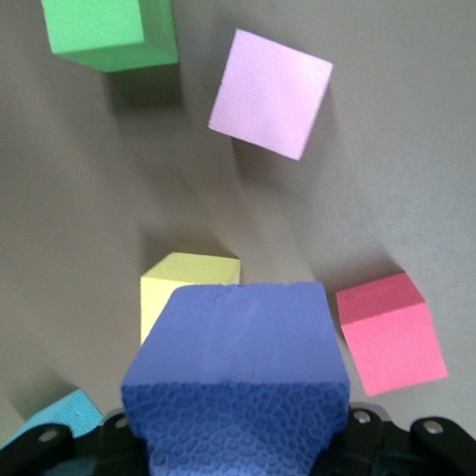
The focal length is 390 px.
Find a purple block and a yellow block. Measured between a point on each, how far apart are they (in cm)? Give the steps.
Purple block: pixel (236, 384), depth ≈ 9.8 cm
Yellow block: pixel (180, 270), depth ≈ 28.2 cm
Offset across the image ≈ 6.2 cm
Depth offset = 28.2 - 9.8 = 18.4 cm
Straight-line distance = √(offset across the image² + depth offset²) = √(6.2² + 18.4²) = 19.4 cm
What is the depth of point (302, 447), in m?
0.103
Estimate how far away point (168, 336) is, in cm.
11.8
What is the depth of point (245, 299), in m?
0.141
